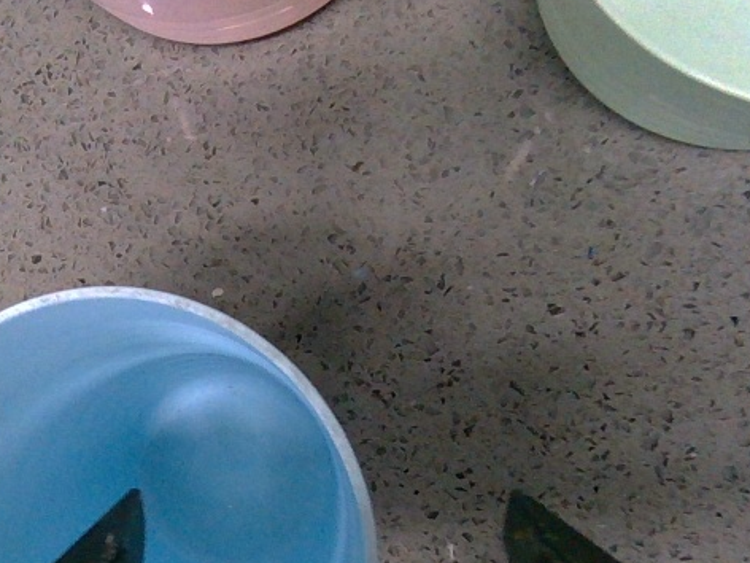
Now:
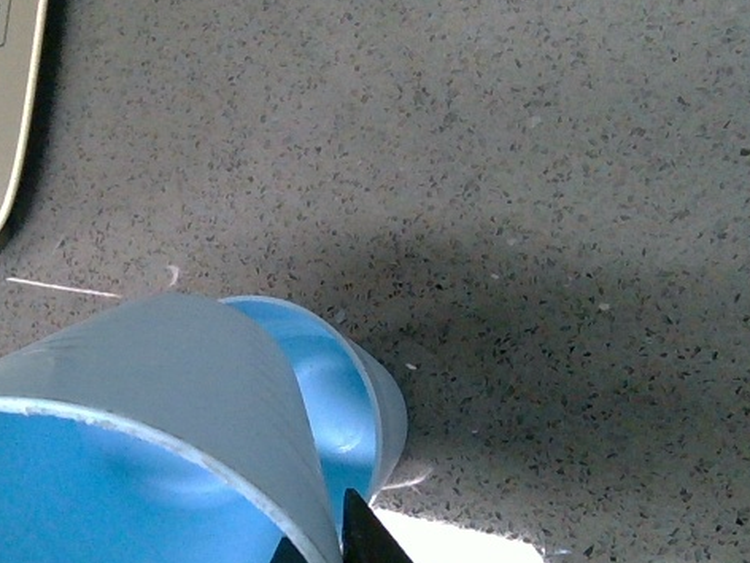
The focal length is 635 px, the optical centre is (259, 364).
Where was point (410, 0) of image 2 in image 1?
out of view
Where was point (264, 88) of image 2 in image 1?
out of view
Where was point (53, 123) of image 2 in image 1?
out of view
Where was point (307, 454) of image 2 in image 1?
moved
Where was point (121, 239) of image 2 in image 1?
out of view
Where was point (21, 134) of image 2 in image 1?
out of view
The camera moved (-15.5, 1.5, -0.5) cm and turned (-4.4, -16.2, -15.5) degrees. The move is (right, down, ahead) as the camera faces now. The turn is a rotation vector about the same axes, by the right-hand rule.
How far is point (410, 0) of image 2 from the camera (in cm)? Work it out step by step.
In image 1: out of view, so can't triangulate
Estimated depth ~ 23.8 cm
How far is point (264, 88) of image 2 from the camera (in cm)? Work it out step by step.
In image 1: out of view, so can't triangulate
Estimated depth ~ 26.4 cm
